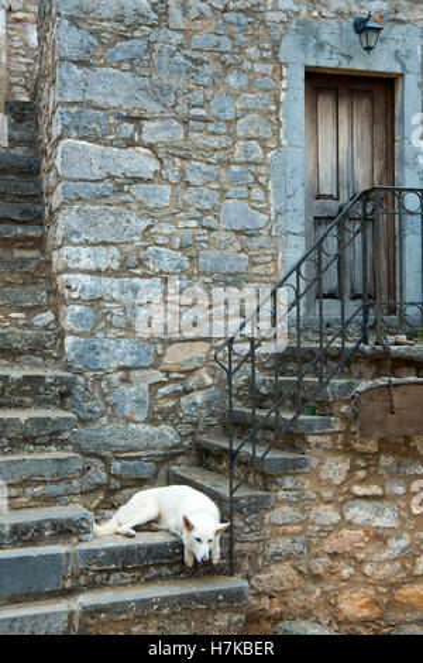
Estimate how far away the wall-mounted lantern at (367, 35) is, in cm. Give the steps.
Endpoints: (369, 13), (369, 52)
Actual size ≈ 29.0 cm
Size in the image = 52 - 13 = 39 px
Focal length ≈ 760 px
Distance = focal length * actual size / size in the image = 760 * 29.0 / 39 = 565.1 cm
